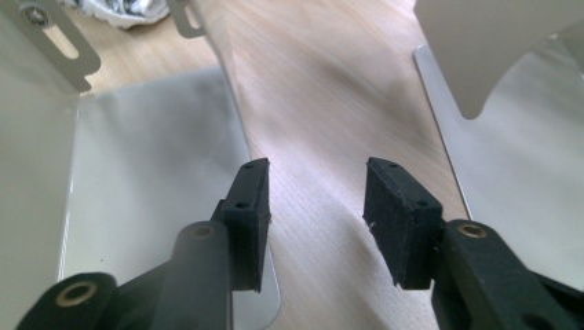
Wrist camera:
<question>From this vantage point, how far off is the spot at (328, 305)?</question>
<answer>About 112 millimetres.</answer>
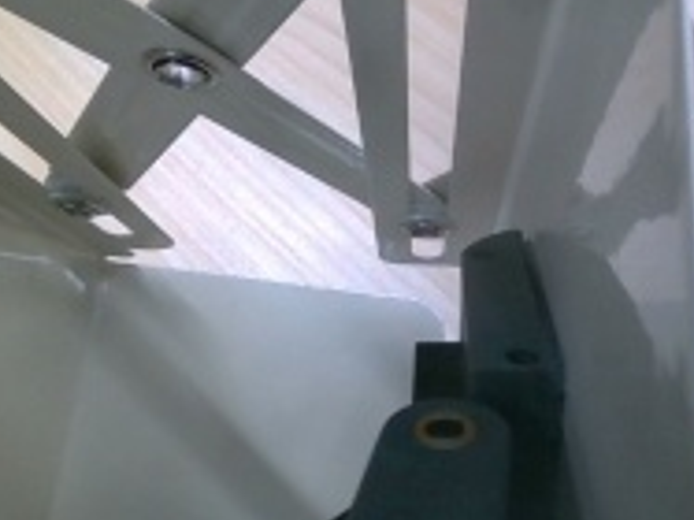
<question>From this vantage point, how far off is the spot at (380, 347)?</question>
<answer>About 247 millimetres.</answer>
